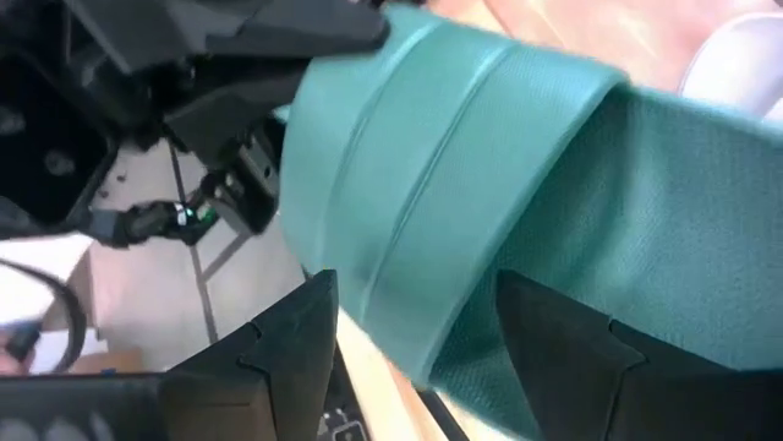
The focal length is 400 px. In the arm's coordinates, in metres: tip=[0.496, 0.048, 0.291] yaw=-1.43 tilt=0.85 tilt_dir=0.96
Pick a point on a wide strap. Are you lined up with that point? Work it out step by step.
Wide strap: pixel (427, 184)
Where the gripper would land if lowered vertically: (427, 286)
Offset right in the picture ~ 0.010 m
Offset up in the picture ~ 0.025 m
Picture right, in the arm's axes = (cos(yaw), sin(yaw)) = (cos(-1.43), sin(-1.43)) = (0.140, -0.990)
Picture up, in the arm's axes = (-sin(yaw), cos(yaw)) = (0.990, 0.140)
Move = offset right * picture right + offset up * picture up = 0.010 * (0.140, -0.990) + 0.025 * (0.990, 0.140) = (0.026, -0.006) m
Target = tip + move = (0.496, 0.048) + (0.026, -0.006) = (0.522, 0.042) m
Length of the move = sqrt(0.026**2 + (-0.006)**2) = 0.027 m
Lined up (within 0.02 m)? 0.027 >= 0.02, so no
